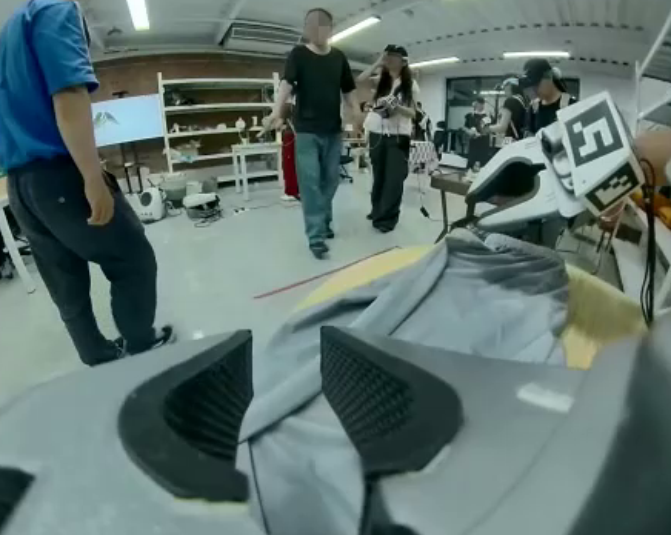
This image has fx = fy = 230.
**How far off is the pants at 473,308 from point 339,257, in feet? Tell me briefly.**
Roughly 5.2 feet.

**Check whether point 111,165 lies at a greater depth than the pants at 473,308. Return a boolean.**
True

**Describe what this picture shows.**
A gripper's black ridged jaws are at a grey-blue cloth on a yellow surface, with another white gripper device to the right and several people standing in a bright workshop with shelves and a screen.

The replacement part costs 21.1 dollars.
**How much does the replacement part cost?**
The replacement part costs 21.1 dollars.

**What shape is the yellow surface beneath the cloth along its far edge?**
Its far edge is curved and rounded.

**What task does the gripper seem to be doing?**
Handling a piece of cloth

